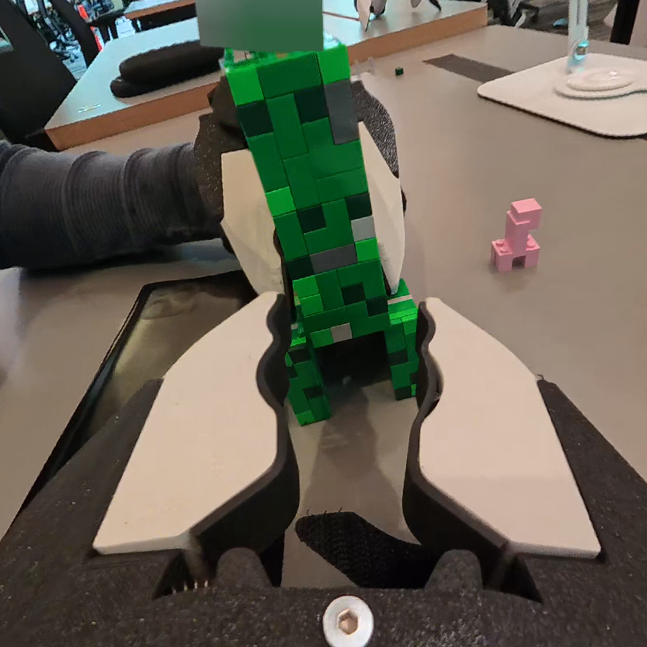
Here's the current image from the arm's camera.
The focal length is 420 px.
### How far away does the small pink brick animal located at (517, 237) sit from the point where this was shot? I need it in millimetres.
238mm.

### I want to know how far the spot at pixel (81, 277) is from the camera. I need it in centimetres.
36.6cm.

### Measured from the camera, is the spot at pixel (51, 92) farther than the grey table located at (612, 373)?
Yes.

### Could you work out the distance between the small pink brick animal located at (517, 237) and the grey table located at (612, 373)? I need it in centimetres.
9.3cm.

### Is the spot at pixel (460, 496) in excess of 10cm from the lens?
No.

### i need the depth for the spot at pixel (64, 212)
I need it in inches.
13.1in.

